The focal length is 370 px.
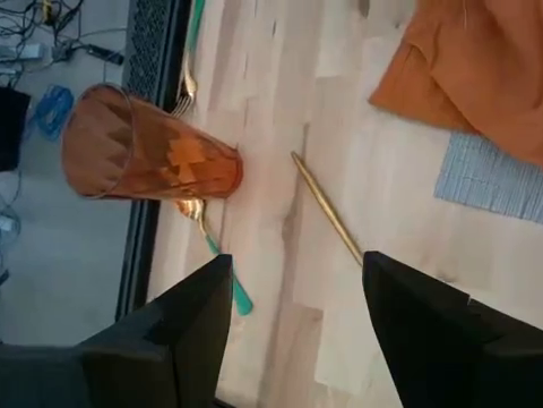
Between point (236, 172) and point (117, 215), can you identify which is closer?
point (236, 172)

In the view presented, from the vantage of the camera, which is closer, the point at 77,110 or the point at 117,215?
the point at 77,110

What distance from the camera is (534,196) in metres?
0.27

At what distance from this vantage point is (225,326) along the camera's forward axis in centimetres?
9.0

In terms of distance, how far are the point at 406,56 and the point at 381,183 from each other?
11.2 cm

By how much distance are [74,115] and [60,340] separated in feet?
6.25

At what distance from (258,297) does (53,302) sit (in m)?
1.89

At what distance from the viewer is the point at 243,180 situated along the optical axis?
39.7cm

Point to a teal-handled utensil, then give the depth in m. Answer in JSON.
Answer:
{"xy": [242, 299], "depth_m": 0.384}

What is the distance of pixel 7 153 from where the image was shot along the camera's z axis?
2097mm

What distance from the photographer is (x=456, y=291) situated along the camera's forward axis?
3.03 inches

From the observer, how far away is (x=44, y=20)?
2.11 meters

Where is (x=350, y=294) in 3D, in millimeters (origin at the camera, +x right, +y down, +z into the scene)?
(71, 81, 331)

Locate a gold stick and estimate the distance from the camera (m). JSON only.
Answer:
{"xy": [328, 209], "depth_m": 0.341}

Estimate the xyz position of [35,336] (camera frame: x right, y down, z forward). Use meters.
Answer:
(-1.256, 0.701, 1.906)

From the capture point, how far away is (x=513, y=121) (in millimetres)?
270

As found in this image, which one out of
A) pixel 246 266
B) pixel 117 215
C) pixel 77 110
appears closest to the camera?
pixel 77 110

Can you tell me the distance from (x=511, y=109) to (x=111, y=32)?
1.99 metres

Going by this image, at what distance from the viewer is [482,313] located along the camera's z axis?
0.07 metres
